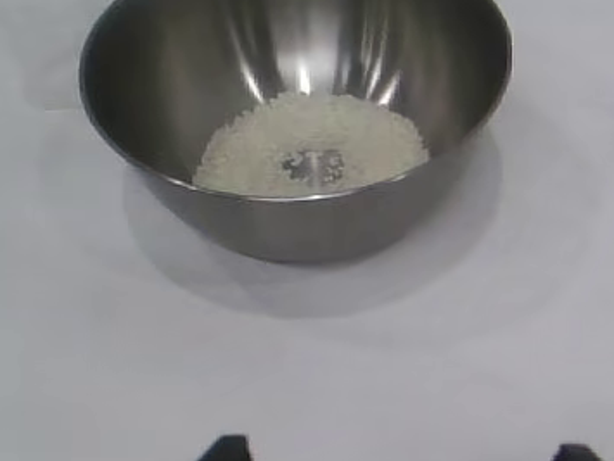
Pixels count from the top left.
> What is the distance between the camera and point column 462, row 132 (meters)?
0.430 meters
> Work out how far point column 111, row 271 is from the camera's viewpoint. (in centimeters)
43.4 centimeters
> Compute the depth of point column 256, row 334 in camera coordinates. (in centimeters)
40.1 centimeters
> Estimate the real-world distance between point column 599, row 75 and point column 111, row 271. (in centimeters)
29.5 centimeters
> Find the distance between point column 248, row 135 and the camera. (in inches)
18.9 inches
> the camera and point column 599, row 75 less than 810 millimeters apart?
yes
